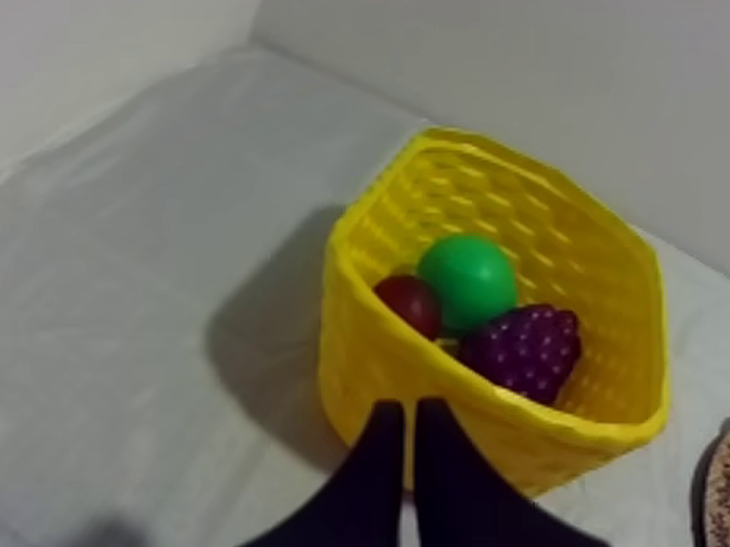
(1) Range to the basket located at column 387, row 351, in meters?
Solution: 0.264
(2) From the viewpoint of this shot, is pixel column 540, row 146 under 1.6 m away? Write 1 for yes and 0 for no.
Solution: 1
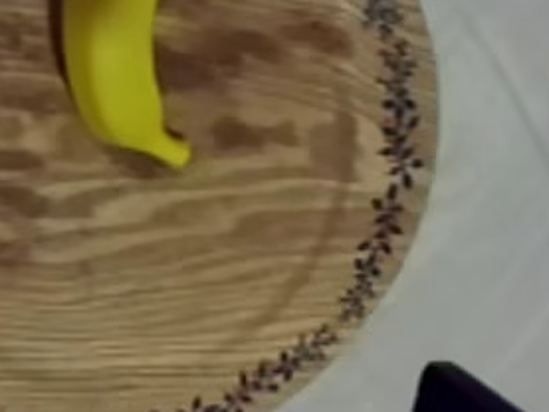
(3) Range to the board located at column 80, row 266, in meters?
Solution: 0.334
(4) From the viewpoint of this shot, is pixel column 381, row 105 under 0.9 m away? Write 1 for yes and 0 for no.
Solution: 1
